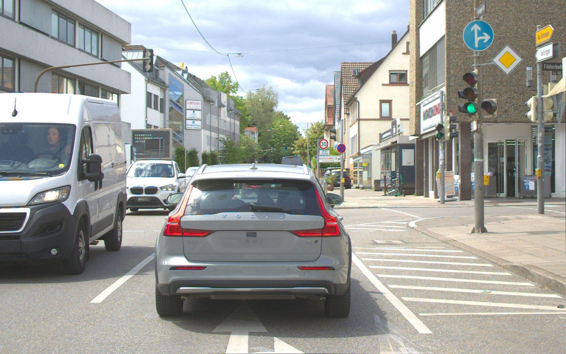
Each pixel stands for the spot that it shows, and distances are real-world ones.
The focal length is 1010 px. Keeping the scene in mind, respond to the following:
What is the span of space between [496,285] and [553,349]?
13.8ft

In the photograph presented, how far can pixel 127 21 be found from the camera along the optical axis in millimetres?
70143

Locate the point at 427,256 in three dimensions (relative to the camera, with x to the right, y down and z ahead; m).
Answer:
(2.33, 1.31, 16.10)

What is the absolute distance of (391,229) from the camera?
73.6ft

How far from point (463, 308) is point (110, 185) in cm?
626

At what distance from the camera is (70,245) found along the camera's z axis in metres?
13.2

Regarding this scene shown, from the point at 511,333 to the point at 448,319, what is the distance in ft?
2.99

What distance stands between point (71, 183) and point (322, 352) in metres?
6.21

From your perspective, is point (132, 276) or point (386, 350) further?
point (132, 276)

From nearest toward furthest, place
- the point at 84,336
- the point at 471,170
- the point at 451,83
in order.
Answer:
the point at 84,336, the point at 471,170, the point at 451,83

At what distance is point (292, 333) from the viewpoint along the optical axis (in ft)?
30.0

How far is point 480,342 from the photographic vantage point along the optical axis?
872 centimetres

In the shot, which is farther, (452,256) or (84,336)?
(452,256)

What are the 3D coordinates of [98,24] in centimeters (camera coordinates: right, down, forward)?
(-1169, -943, 6448)

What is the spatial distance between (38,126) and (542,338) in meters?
8.14

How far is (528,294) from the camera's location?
11.7 metres

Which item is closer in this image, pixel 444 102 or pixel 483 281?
pixel 483 281

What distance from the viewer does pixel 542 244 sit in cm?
1710

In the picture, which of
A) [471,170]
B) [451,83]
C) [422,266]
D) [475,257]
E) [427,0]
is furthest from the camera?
[427,0]

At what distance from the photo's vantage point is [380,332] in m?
9.14

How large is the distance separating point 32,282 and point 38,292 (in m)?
1.11

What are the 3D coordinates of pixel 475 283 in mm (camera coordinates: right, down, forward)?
(2447, 1374, 12685)

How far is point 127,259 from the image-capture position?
15.5 m
